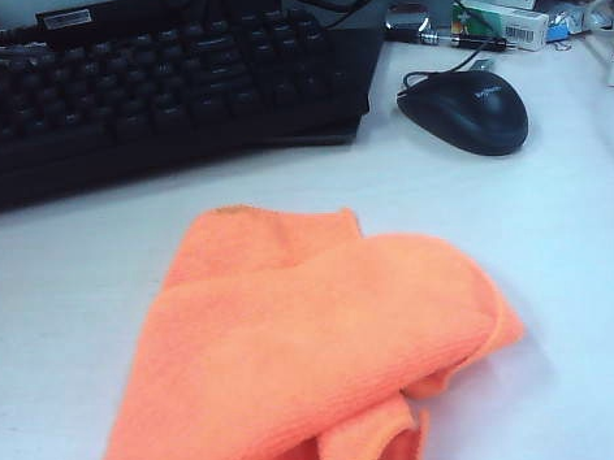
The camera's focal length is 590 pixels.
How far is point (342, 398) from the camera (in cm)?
20.7
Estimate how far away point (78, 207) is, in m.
0.373
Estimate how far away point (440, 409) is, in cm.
24.2
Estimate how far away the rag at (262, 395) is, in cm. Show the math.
Physical size ≈ 12.1 cm
Edge pixels: (135, 353), (422, 449)
Size in the image = √((422 − 135)² + (449 − 353)²) = 303 px
Distance from the camera = focal length × physical size / size in the image = 590 × 12.1 / 303 = 23.6 cm
